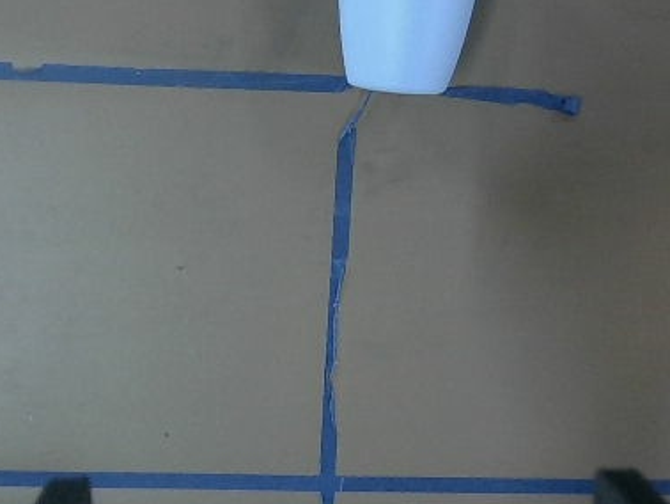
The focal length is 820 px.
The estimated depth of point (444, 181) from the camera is 48.0 cm.
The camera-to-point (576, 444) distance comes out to 52.0 cm.
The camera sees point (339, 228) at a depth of 47.8 cm.
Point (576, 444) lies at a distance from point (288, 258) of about 21.1 cm.
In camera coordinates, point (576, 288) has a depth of 50.1 cm.
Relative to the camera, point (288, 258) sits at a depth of 47.8 cm.
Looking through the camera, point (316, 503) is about 50.8 cm away.
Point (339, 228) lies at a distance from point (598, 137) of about 15.9 cm.
